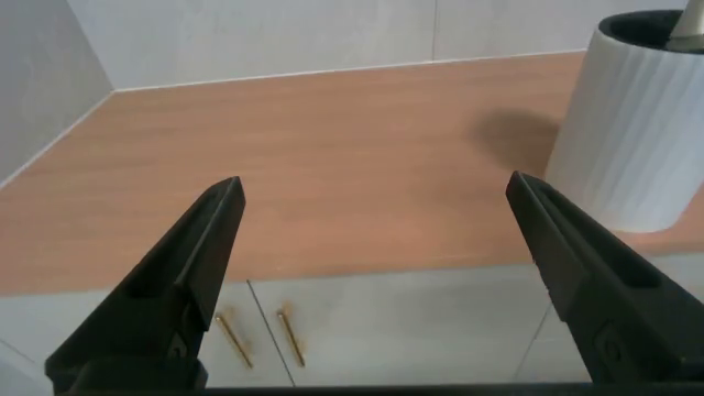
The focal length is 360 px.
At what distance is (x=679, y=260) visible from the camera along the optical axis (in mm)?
454

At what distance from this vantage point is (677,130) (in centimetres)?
34.3

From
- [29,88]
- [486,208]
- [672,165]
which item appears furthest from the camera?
[29,88]

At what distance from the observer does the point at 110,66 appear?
0.84m

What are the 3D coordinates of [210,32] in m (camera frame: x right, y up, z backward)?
(-0.321, 0.385, -0.801)

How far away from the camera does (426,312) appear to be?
50.0 centimetres

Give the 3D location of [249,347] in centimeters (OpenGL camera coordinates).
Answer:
(-16.1, -22.3, -55.1)

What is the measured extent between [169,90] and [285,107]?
32.8 centimetres

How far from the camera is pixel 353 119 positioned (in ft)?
2.24

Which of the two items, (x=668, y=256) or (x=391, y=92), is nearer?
(x=668, y=256)

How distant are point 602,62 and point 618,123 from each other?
6.6 cm

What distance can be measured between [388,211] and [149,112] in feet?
1.96

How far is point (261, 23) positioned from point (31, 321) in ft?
2.25

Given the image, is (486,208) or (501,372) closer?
(486,208)

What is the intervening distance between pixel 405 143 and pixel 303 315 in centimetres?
32.0

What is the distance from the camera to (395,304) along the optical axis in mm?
478

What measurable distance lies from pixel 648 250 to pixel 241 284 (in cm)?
48.0

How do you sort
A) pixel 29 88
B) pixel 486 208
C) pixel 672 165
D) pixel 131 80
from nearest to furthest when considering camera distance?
pixel 672 165 < pixel 486 208 < pixel 29 88 < pixel 131 80

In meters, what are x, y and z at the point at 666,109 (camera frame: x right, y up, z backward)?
(0.298, 0.089, -0.337)

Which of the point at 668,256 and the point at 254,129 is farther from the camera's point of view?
the point at 254,129

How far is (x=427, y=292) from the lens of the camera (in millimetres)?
462

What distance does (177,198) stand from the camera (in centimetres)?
52.7

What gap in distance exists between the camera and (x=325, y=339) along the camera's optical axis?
0.54 m
